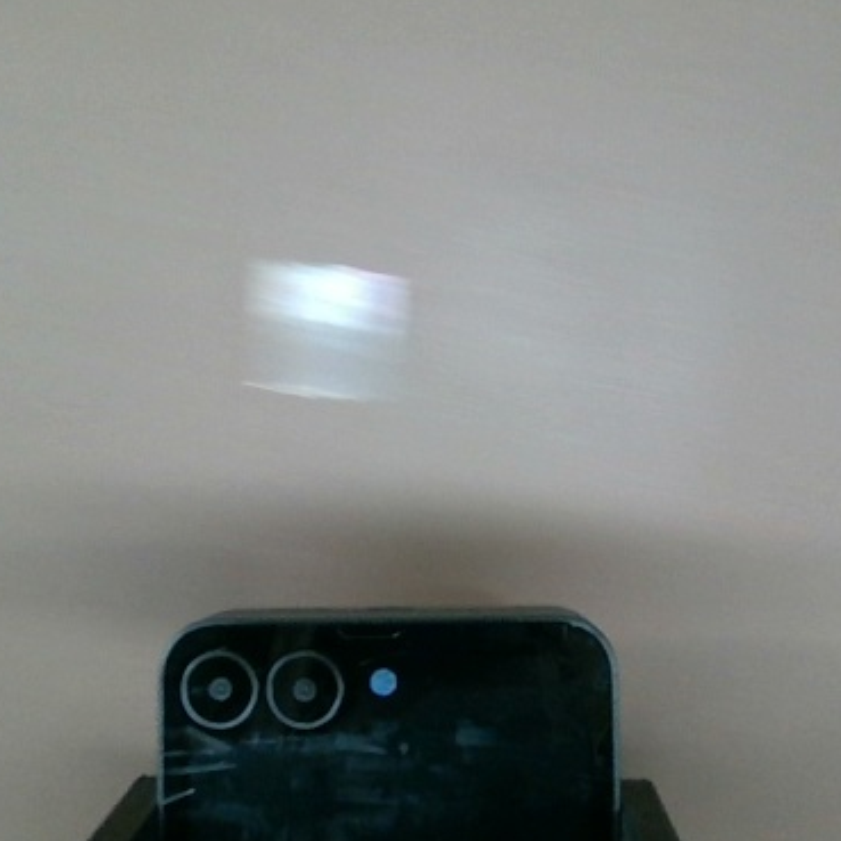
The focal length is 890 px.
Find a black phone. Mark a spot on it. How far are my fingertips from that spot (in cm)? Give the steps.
Where the fingertips would meet: at (393, 811), depth ~ 16.4 cm
Black phone: at (388, 785), depth ~ 13.2 cm
Forward = object depth - fingertip depth = 13.2 - 16.4 = -3.2 cm
Right of the fingertips ~ 0.1 cm
Down from the fingertips ~ -1.6 cm
Straight-line distance = sqrt(forward**2 + right**2 + down**2) = sqrt((-3.2)**2 + 0.1**2 + (-1.6)**2) = 3.6 cm
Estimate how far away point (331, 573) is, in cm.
20.8
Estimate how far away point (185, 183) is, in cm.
20.3
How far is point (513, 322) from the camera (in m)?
0.203
